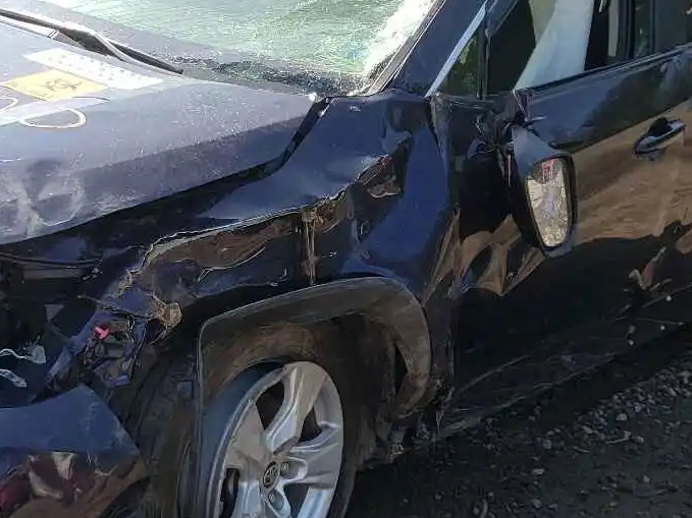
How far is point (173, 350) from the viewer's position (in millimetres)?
2559

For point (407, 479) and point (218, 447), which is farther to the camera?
point (407, 479)

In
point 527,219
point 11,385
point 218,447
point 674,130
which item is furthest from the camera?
point 674,130

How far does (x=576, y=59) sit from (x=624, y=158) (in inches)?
12.5

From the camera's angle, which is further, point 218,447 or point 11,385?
point 218,447

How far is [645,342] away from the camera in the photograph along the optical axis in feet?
14.6

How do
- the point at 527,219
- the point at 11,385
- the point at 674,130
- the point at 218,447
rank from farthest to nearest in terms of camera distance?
the point at 674,130 > the point at 527,219 > the point at 218,447 > the point at 11,385

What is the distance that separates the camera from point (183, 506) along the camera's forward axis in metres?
2.68

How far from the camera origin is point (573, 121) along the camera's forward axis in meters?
3.53

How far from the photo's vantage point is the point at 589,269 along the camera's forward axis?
12.3ft

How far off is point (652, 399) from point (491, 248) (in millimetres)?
1769

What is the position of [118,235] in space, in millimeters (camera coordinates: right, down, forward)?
(-435, -45, 2424)

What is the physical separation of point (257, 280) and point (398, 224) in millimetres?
477

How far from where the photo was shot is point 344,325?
121 inches

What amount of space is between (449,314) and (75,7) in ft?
4.37

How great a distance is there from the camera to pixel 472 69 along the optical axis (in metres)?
3.25

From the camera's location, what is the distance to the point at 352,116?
9.67ft

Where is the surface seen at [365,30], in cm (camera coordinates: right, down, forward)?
(4, -57, 326)

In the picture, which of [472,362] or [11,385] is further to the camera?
[472,362]

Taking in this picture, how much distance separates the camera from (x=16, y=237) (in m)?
2.28

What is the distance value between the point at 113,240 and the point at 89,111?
410 mm

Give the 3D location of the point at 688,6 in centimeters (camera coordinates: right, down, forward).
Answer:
(103, -77, 412)

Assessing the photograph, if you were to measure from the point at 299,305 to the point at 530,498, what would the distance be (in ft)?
4.99
